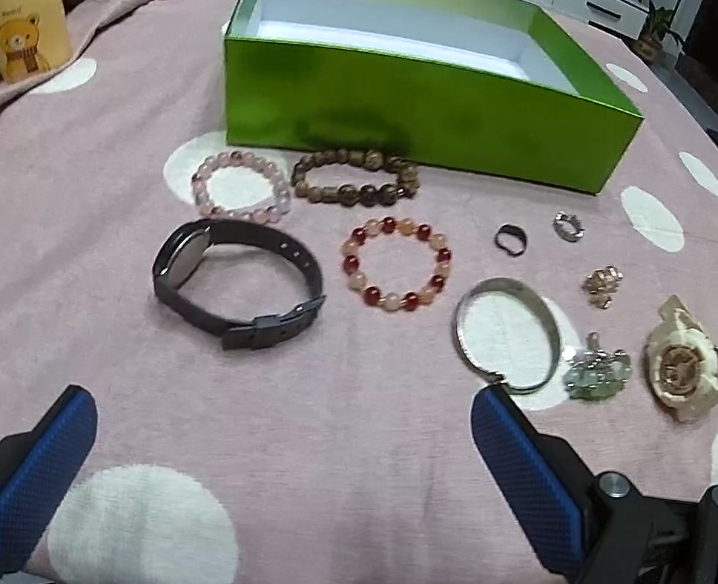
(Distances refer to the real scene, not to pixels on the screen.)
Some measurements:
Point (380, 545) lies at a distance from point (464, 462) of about 5.0 cm.
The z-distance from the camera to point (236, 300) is 20.1 cm.
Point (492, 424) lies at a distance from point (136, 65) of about 35.7 cm.
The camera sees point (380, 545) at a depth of 15.5 cm.
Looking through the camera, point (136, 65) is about 30.2 cm away.
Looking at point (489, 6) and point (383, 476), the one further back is point (489, 6).
